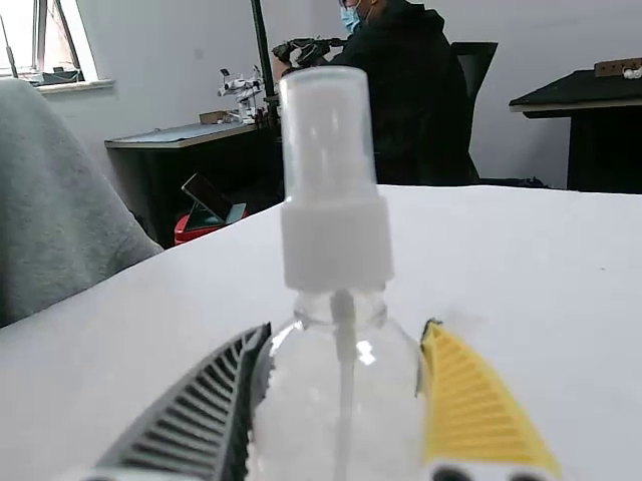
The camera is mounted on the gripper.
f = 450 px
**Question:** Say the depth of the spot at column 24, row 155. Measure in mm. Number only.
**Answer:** 354

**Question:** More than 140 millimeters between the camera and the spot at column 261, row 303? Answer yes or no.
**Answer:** Yes.

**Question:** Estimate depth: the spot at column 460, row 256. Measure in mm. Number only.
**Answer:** 346

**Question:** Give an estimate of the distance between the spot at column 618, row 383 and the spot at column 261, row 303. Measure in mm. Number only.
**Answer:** 210

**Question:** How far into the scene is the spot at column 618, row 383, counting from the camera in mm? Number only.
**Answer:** 206

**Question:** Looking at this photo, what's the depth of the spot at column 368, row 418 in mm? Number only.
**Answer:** 103

